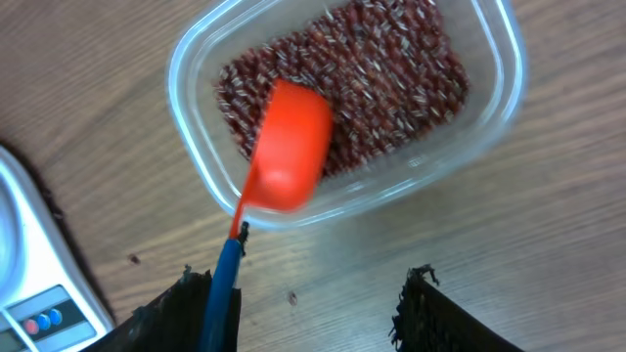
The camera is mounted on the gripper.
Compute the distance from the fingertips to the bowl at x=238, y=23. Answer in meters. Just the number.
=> 0.132
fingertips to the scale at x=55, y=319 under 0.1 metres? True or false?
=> false
